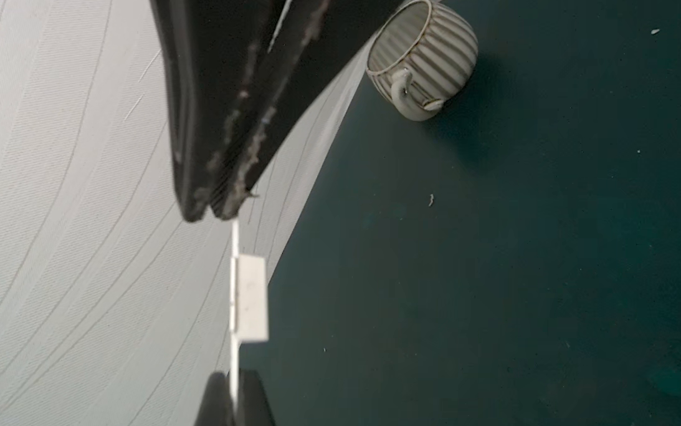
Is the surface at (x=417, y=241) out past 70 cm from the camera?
no
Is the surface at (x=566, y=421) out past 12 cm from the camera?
yes
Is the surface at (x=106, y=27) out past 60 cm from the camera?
no
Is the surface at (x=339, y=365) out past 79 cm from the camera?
no
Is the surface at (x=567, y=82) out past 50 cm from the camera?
no
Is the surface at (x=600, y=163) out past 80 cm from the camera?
no
